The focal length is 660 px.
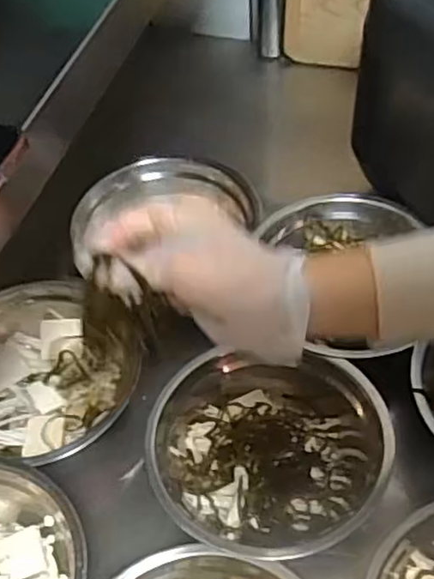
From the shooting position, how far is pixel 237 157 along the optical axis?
89.5 centimetres

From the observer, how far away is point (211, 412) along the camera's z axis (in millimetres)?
578

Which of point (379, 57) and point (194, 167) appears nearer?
point (379, 57)

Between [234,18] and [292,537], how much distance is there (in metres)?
0.741

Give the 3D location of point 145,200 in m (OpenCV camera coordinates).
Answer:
(-0.076, -0.090, 0.734)

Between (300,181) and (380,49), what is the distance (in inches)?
10.62

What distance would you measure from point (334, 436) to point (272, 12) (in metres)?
0.576

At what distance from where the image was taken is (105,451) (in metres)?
0.567

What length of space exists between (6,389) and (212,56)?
22.01 inches

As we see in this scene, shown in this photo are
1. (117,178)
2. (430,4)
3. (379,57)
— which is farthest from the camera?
(117,178)

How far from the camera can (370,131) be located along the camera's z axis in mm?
693

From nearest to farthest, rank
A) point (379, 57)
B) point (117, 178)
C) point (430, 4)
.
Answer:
point (430, 4) → point (379, 57) → point (117, 178)

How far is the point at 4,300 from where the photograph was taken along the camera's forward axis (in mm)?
619

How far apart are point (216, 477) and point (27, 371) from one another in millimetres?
215

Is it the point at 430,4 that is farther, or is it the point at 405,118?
the point at 405,118

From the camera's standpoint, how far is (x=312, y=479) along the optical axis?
53.0 centimetres

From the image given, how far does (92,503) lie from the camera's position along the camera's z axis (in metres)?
0.542

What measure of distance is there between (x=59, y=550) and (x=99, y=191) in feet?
1.220

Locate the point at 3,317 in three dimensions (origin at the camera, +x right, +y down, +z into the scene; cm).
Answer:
(-19.9, 2.9, 62.6)

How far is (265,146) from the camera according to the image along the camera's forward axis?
0.913m

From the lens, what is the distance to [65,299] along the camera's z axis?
0.644m

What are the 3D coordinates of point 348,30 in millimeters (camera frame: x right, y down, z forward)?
(164, -313, 888)
